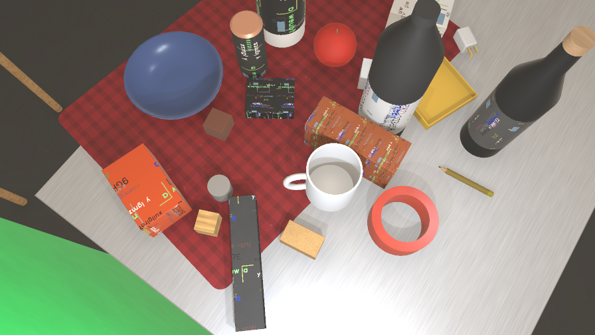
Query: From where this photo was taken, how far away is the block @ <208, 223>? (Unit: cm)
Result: around 71.1 cm
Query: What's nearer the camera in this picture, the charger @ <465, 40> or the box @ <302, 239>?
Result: the box
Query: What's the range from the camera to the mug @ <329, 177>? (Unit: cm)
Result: around 76.5 cm
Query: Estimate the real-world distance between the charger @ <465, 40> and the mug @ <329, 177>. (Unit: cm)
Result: around 36.4 cm
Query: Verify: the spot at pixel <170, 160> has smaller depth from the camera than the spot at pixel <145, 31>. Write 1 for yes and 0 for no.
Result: 1
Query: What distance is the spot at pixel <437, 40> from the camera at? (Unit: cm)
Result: around 54.6 cm
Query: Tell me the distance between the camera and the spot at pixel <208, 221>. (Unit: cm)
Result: around 71.2 cm
